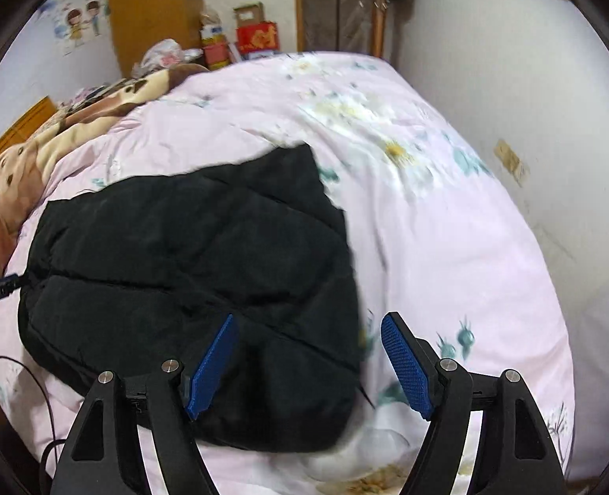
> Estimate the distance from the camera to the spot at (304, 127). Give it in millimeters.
412 millimeters
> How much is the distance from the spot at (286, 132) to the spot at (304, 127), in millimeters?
34 millimeters
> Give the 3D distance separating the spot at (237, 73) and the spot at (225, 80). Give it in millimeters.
103 millimeters
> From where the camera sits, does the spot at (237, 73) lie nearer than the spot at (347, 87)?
no
